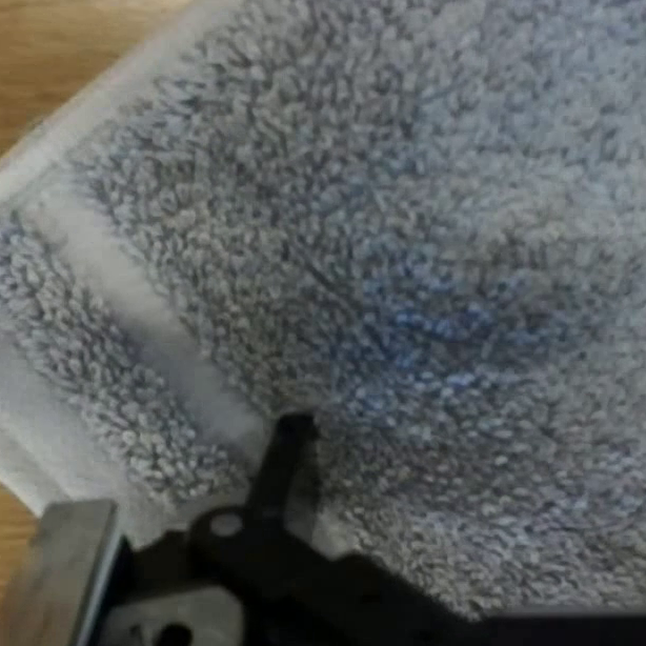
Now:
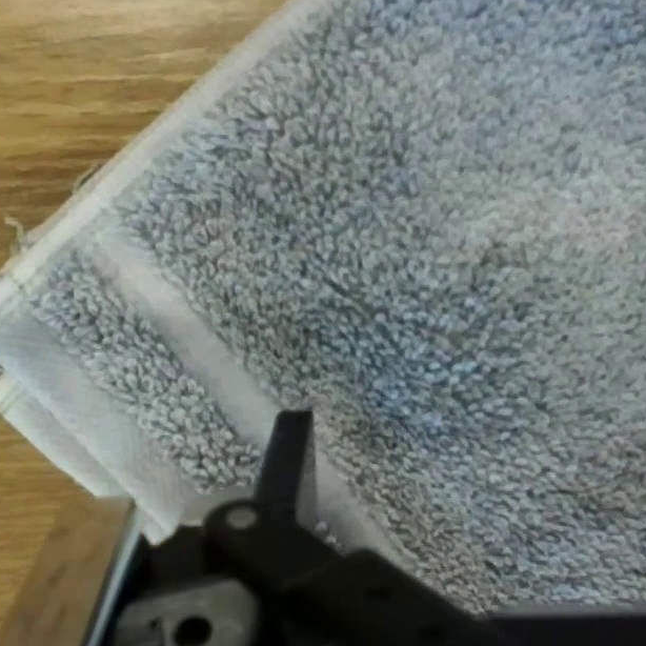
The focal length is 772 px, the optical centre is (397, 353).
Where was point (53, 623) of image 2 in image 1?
on the gripper
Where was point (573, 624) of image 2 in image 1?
on the gripper
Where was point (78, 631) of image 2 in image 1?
on the gripper
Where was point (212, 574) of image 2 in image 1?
on the gripper
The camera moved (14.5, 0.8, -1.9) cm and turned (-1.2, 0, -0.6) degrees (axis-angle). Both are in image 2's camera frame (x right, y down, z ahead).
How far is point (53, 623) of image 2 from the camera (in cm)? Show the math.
Match in image 1: it moves with the camera, so can't triangulate
Depth by eye ~ 9.0 cm
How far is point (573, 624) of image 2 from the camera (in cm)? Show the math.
Match in image 1: it moves with the camera, so can't triangulate
Depth by eye ~ 9.1 cm
